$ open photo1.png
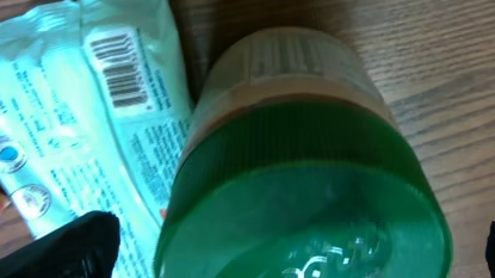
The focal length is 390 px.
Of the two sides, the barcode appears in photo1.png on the left.
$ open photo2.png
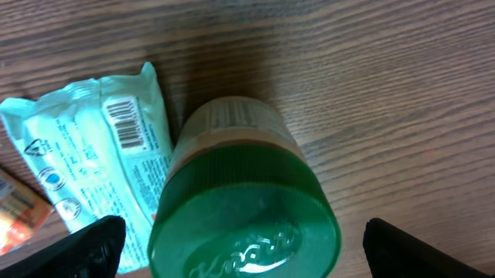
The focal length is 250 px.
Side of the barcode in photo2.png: left.
